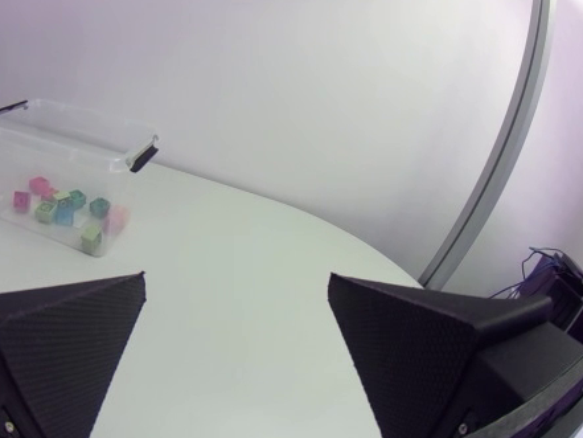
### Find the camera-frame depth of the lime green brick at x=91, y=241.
around 14.7 inches

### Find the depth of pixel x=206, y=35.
around 23.8 inches

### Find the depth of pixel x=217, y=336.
around 14.7 inches

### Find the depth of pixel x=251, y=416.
around 11.4 inches

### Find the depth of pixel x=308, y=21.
around 24.0 inches

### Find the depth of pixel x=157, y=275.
around 16.4 inches

